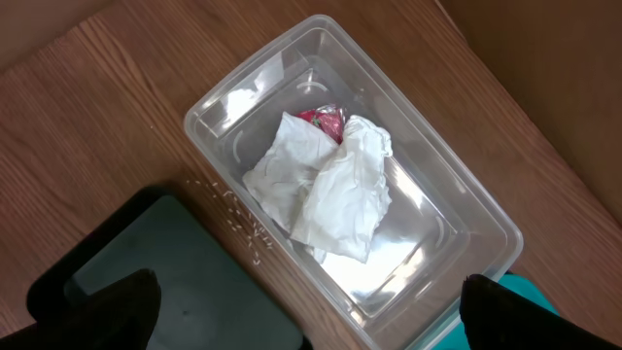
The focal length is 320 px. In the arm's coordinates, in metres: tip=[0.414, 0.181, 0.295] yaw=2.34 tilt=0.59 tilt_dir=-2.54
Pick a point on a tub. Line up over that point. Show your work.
Tub: at (413, 247)
Spot straight below the gripper: (286, 236)
Offset right in the picture ≈ 0.166 m
Offset up in the picture ≈ -0.019 m
Picture right, in the arm's axes = (cos(yaw), sin(yaw)) = (cos(2.34), sin(2.34)) = (-0.696, 0.718)
Picture up, in the arm's axes = (-sin(yaw), cos(yaw)) = (-0.718, -0.696)
Move = offset right × picture right + offset up × picture up = 0.166 × (-0.696, 0.718) + (-0.019) × (-0.718, -0.696) = (-0.102, 0.132) m
New position = tip + move = (0.414, 0.181) + (-0.102, 0.132) = (0.312, 0.313) m
Length of the move = √((-0.102)² + 0.132²) = 0.167 m
Lined up before moving (within 0.02 m)? 0.167 ≥ 0.02, so no
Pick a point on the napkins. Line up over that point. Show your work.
Napkins: at (330, 185)
Spot straight below the gripper: (286, 236)
Offset right in the picture ≈ 0.048 m
Offset up in the picture ≈ 0.054 m
Picture right, in the arm's axes = (cos(yaw), sin(yaw)) = (cos(2.34), sin(2.34)) = (-0.696, 0.718)
Picture up, in the arm's axes = (-sin(yaw), cos(yaw)) = (-0.718, -0.696)
Move = offset right × picture right + offset up × picture up = 0.048 × (-0.696, 0.718) + 0.054 × (-0.718, -0.696) = (-0.072, -0.003) m
New position = tip + move = (0.414, 0.181) + (-0.072, -0.003) = (0.342, 0.178) m
Length of the move = √((-0.072)² + (-0.003)²) = 0.072 m
Lined up before moving (within 0.02 m)? 0.072 ≥ 0.02, so no
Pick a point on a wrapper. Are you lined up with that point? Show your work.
Wrapper: at (326, 119)
Spot straight below the gripper: (286, 236)
Offset right in the picture ≈ 0.049 m
Offset up in the picture ≈ 0.139 m
Picture right, in the arm's axes = (cos(yaw), sin(yaw)) = (cos(2.34), sin(2.34)) = (-0.696, 0.718)
Picture up, in the arm's axes = (-sin(yaw), cos(yaw)) = (-0.718, -0.696)
Move = offset right × picture right + offset up × picture up = 0.049 × (-0.696, 0.718) + 0.139 × (-0.718, -0.696) = (-0.134, -0.062) m
New position = tip + move = (0.414, 0.181) + (-0.134, -0.062) = (0.280, 0.119) m
Length of the move = √((-0.134)² + (-0.062)²) = 0.148 m
Lined up (within 0.02 m)? 0.148 ≥ 0.02, so no
